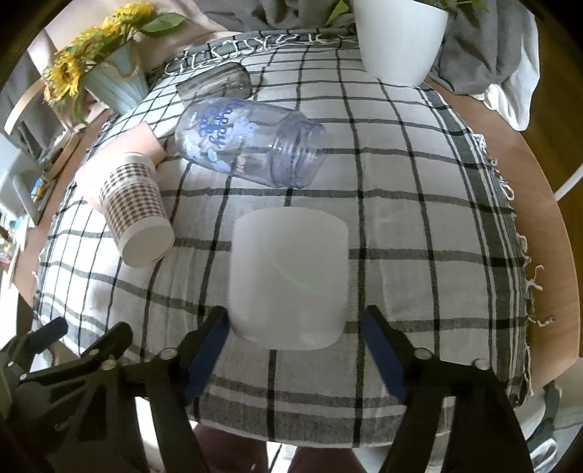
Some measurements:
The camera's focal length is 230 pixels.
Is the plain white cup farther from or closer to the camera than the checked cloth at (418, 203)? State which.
Closer
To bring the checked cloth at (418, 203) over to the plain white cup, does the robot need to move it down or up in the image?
Down
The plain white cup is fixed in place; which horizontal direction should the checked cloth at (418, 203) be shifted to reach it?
Left
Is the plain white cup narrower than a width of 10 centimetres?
Yes
